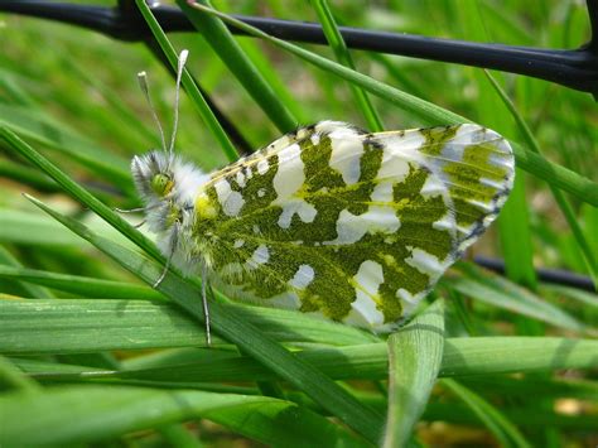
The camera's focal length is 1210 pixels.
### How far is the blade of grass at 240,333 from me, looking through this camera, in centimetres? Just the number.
7.2

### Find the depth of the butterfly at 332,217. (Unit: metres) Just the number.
0.082

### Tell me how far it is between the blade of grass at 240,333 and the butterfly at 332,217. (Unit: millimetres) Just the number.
14

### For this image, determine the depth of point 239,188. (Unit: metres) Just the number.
0.082

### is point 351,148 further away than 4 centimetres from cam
yes

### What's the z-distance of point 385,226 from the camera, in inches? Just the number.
3.2

